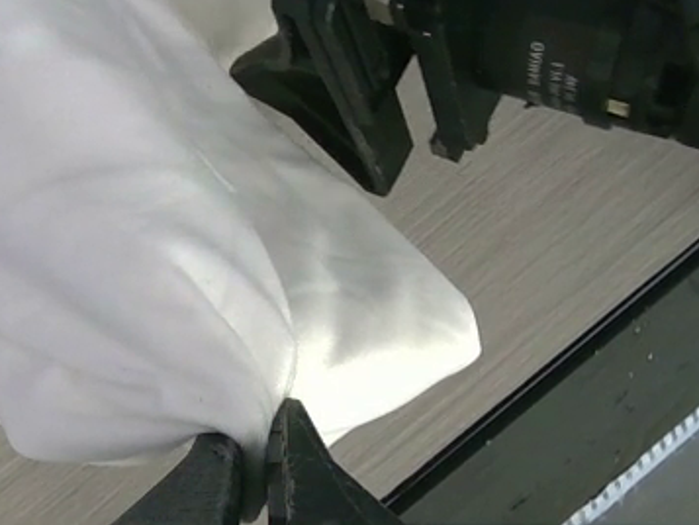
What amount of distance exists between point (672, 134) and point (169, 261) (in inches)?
5.27

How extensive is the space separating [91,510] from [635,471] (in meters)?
0.380

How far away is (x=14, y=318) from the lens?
15.4cm

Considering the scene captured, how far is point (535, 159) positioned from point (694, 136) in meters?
0.236

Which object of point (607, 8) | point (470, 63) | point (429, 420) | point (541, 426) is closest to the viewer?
point (607, 8)

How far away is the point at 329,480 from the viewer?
0.315ft

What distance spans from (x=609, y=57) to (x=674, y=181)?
0.320 m

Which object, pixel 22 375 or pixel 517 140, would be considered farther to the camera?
pixel 517 140

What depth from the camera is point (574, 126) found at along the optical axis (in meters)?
0.436

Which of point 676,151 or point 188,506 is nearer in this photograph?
point 188,506

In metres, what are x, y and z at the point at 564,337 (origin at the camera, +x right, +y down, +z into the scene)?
(0.131, 0.047, 0.485)

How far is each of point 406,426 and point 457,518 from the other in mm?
86

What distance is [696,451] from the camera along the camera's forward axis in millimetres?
581

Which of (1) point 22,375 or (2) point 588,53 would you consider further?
(2) point 588,53

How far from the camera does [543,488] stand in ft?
1.692

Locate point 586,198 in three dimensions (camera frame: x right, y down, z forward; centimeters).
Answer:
(13.5, -3.6, 45.7)

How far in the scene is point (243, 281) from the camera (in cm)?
13.8

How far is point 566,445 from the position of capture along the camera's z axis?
0.514m

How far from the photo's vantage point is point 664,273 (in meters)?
0.513

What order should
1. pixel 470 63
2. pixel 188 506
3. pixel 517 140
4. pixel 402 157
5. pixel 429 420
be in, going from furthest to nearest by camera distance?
pixel 429 420
pixel 517 140
pixel 402 157
pixel 470 63
pixel 188 506

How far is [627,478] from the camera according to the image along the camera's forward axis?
0.553m

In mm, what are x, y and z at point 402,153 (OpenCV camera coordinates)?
(17, -36, 260)

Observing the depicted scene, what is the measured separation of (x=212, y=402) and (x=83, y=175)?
57 mm
